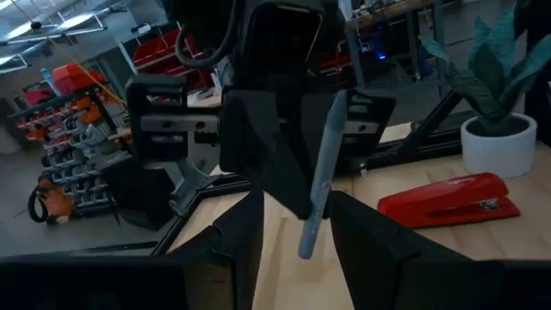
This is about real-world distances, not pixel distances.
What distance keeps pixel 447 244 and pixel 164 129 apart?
1.280 ft

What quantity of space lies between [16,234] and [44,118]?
1.701m

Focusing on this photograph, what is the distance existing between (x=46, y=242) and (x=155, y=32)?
321.7 centimetres

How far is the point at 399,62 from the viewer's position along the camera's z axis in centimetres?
285.4

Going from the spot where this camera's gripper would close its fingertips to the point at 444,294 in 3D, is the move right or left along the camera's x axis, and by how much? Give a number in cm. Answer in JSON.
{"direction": "right", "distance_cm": 1.8}

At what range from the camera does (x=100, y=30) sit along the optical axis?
4350 millimetres

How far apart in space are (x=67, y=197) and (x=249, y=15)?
3.605 metres

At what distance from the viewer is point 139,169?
2.257 m

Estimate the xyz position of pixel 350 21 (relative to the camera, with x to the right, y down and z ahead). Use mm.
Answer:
(537, -997, 2025)

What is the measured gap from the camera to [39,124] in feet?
8.660

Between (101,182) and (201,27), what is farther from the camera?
(101,182)

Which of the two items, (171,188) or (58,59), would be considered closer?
(171,188)

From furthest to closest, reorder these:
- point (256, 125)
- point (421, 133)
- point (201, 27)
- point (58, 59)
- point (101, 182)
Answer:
point (58, 59) > point (101, 182) > point (421, 133) > point (201, 27) > point (256, 125)

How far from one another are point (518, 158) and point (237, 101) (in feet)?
1.590

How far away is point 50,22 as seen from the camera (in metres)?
4.245

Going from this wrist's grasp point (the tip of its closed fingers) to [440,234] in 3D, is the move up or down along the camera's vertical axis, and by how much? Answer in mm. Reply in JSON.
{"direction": "down", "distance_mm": 92}

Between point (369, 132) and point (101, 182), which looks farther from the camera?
point (101, 182)

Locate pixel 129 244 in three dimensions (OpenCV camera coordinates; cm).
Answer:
(-120.8, 71.6, 226.2)

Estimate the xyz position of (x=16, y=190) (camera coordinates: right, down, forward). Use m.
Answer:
(-3.755, 0.479, 3.976)

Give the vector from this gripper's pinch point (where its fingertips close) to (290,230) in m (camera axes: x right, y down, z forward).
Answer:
(0.014, 0.115, 0.403)

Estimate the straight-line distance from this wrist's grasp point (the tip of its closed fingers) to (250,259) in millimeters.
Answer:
40

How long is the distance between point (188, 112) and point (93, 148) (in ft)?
9.175

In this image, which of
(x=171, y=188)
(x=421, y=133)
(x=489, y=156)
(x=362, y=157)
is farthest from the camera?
(x=171, y=188)

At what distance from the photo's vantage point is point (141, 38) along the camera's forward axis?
4.321 meters

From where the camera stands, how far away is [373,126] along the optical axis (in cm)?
21.4

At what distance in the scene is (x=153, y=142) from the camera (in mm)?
181

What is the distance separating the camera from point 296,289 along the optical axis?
0.398 meters
